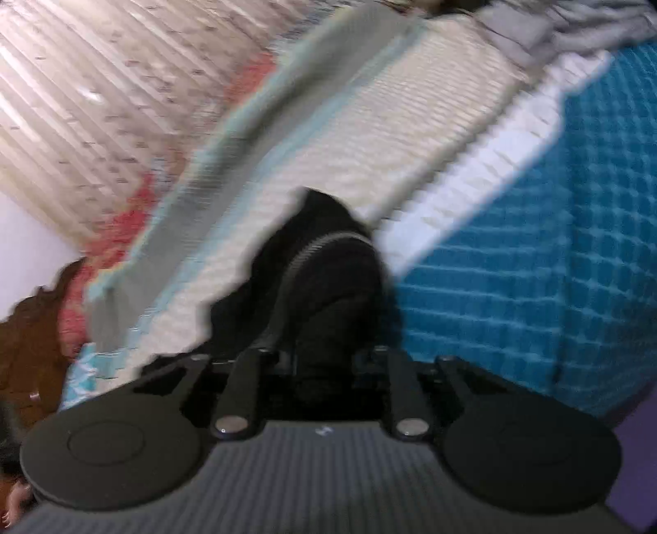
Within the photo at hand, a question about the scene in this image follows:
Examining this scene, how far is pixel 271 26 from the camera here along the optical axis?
3.318ft

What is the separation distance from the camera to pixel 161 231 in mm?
757

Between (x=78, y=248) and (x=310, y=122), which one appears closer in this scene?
(x=310, y=122)

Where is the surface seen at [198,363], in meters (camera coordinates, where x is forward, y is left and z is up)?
(0.082, 0.037, -0.028)

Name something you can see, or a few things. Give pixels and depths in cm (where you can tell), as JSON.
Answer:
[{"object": "corrugated wall", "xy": [103, 102], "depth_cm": 99.8}, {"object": "pants", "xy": [325, 263]}]

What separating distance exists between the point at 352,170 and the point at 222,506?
0.26 m

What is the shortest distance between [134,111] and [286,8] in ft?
2.69

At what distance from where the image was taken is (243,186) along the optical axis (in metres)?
0.56

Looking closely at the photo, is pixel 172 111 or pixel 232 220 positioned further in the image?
pixel 172 111

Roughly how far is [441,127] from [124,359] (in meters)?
0.86

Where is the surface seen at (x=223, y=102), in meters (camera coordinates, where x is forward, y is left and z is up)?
(0.941, 0.357, 0.591)

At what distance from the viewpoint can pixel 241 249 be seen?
1.270 feet

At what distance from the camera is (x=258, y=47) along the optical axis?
1063 mm

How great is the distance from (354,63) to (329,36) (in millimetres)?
149

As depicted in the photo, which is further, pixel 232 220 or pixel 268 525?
pixel 232 220

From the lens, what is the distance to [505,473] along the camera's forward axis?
0.04 m

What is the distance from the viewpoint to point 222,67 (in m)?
1.08

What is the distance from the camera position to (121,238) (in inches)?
40.74
